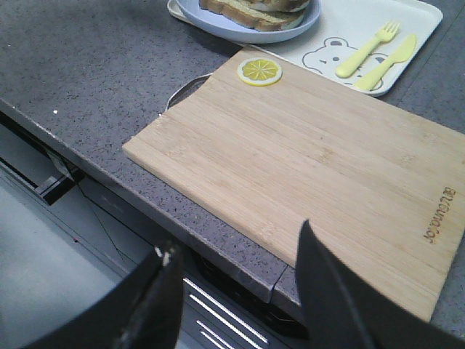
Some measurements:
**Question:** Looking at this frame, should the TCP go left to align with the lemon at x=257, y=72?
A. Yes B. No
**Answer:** B

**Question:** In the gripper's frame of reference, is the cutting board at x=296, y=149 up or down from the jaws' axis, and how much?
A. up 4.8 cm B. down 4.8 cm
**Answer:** B

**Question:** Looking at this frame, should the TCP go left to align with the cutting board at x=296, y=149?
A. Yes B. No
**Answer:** B

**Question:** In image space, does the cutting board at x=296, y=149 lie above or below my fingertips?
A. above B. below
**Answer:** A

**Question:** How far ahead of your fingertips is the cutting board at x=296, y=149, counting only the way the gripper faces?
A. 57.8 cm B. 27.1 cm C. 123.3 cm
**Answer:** B

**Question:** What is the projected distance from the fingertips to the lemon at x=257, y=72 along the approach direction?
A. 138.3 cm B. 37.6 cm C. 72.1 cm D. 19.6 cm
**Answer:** B

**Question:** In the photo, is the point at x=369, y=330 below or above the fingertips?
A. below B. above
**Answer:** A

